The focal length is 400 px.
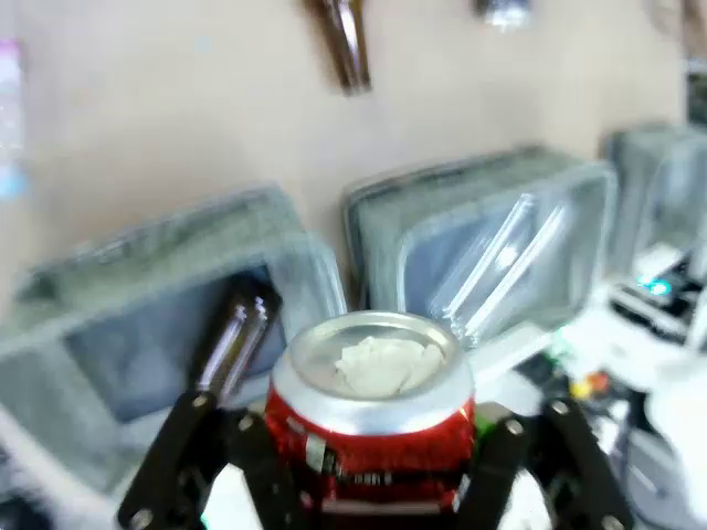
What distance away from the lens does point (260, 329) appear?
31.8cm

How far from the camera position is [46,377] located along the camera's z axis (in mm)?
246

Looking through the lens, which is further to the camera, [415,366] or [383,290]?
[383,290]

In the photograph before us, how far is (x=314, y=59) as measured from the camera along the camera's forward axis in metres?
0.31

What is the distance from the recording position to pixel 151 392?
1.111 feet

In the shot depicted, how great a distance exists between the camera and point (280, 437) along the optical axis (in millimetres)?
101

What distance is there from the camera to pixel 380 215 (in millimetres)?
332

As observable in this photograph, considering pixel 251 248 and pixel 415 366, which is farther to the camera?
pixel 251 248

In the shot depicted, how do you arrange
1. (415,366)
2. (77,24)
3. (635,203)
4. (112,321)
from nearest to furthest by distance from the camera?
(415,366) < (77,24) < (112,321) < (635,203)

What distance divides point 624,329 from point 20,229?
1.09 metres

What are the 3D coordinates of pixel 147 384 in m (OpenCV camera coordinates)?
(-0.184, 0.104, 0.334)

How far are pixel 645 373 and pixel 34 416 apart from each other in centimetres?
101.7

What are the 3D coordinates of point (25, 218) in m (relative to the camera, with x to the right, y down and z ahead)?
(-0.244, -0.043, 0.236)

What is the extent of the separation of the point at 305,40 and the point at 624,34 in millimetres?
551

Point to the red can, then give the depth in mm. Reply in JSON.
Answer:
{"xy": [370, 425], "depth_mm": 92}

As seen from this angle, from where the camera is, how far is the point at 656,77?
0.53m

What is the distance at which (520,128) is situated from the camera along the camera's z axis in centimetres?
43.8

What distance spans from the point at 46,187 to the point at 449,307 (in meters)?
0.44
